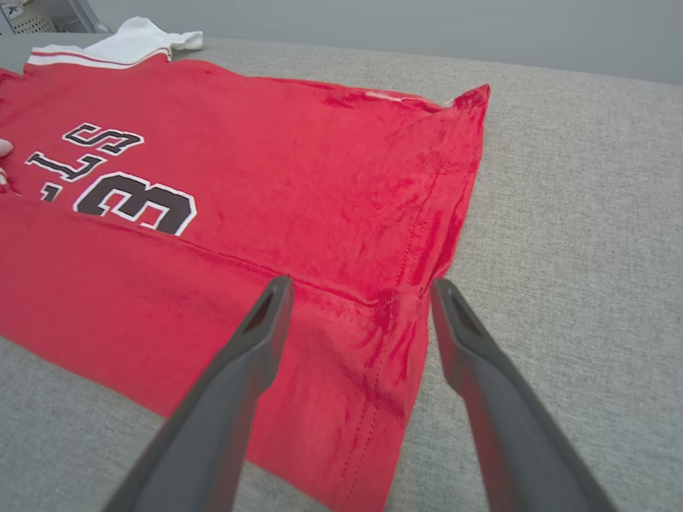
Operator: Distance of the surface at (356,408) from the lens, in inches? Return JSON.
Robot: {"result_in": 5.7}
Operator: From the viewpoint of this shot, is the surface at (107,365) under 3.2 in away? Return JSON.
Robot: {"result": false}
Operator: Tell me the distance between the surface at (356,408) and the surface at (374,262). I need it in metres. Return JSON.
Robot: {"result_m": 0.070}
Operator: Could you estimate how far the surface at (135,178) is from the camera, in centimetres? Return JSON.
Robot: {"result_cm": 23.2}
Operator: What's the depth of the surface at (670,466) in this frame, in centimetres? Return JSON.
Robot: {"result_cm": 12.7}
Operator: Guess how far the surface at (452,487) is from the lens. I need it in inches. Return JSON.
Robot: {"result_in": 5.2}
